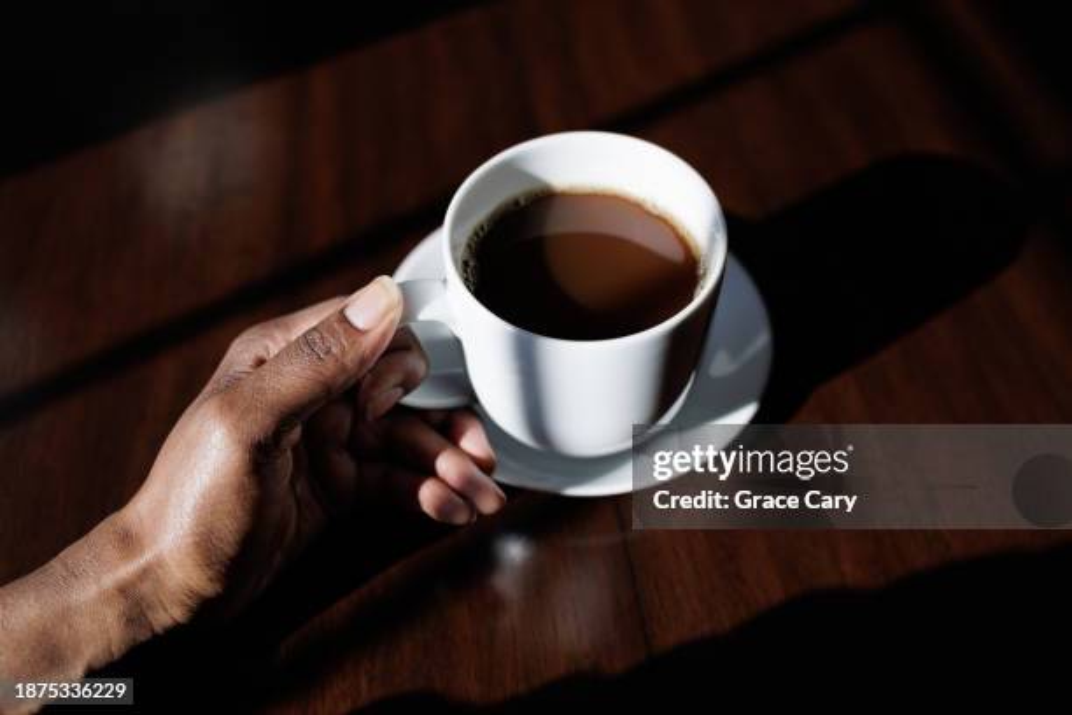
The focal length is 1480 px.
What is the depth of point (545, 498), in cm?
52.1
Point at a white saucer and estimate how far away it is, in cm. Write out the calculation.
Pixel: (703, 402)
Endpoints: (419, 388), (769, 363)
Size in pixels = √((769 - 419)² + (388 - 363)²) = 351 px
True size ≈ 12.6 cm
Depth = focal length × true size / size in pixels = 1480 × 12.6 / 351 = 53.1 cm
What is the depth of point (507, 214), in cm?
52.8
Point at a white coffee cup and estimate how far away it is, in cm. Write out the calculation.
Pixel: (554, 367)
Endpoints: (547, 447), (603, 132)
Size in pixels = √((603 - 547)² + (447 - 132)²) = 320 px
True size ≈ 10.7 cm
Depth = focal length × true size / size in pixels = 1480 × 10.7 / 320 = 49.5 cm
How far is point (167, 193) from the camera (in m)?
0.607
